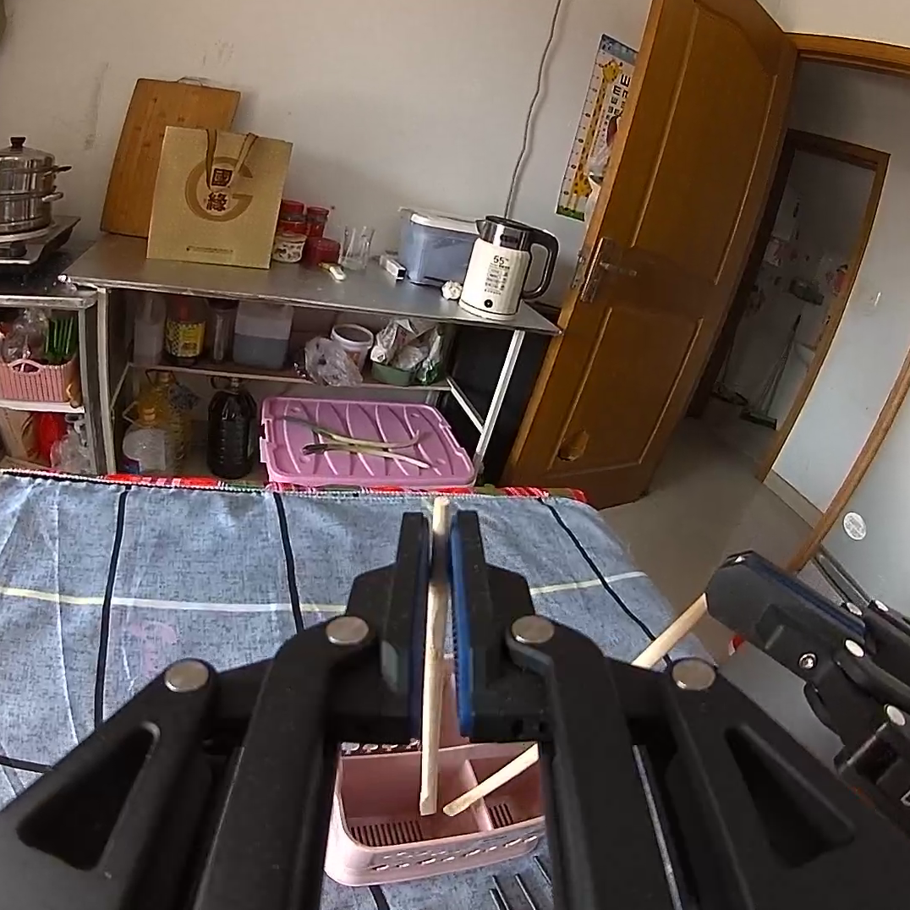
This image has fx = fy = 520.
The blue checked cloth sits thirty-one centimetres from the camera.
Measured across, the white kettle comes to twenty-one centimetres.
